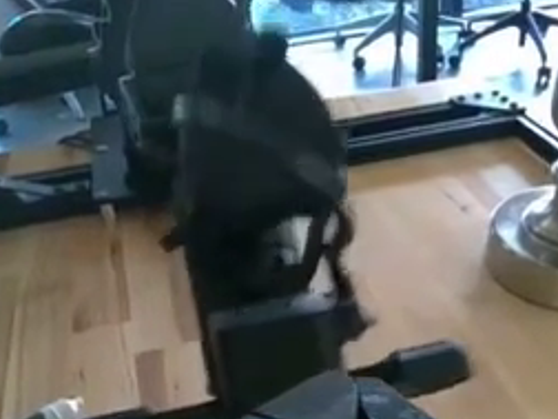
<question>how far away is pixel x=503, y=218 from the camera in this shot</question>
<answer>roughly 54.9cm</answer>
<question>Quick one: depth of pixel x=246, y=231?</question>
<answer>roughly 29.1cm</answer>
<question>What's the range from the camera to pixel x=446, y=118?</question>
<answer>roughly 77.3cm</answer>
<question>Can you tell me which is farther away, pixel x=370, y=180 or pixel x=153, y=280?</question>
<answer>pixel x=370, y=180</answer>
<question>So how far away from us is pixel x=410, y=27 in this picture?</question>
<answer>roughly 349.7cm</answer>
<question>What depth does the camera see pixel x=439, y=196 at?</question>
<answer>roughly 65.5cm</answer>
